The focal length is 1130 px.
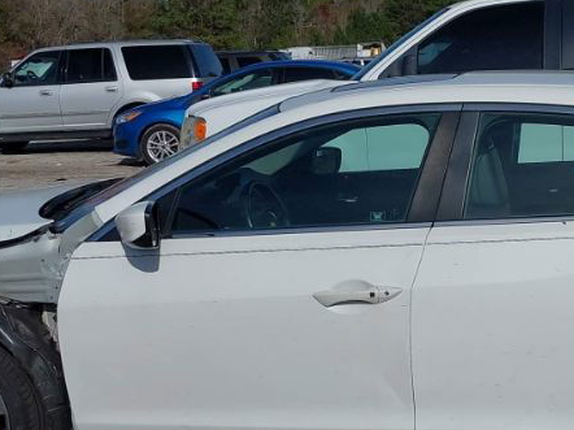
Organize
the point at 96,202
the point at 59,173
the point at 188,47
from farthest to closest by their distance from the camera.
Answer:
the point at 188,47, the point at 59,173, the point at 96,202

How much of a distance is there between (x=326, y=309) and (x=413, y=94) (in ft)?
2.89

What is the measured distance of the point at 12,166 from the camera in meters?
18.7

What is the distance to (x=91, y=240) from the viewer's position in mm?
4435

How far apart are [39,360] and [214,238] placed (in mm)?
895

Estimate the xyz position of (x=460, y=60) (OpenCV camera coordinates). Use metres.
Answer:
(1.30, -1.16, 8.42)

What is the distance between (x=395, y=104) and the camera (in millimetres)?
4237

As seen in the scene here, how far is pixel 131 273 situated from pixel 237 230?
1.40ft

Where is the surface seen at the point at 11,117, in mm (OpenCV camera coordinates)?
(-4766, -1693, 20555)

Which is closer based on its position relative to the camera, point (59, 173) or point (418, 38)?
point (418, 38)

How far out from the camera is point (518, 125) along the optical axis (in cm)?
409

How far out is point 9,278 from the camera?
4.64 metres

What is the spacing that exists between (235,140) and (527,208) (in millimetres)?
1141

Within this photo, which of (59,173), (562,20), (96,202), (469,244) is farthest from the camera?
(59,173)

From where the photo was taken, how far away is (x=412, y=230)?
13.2ft

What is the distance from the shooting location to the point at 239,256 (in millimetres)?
4203

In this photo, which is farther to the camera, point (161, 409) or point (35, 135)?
point (35, 135)

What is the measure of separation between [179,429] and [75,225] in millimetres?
909

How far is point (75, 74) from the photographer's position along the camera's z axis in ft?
66.7

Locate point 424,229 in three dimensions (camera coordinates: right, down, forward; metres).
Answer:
(0.49, 0.05, 4.02)

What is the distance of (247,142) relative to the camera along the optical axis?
433 cm

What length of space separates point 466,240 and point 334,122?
710mm
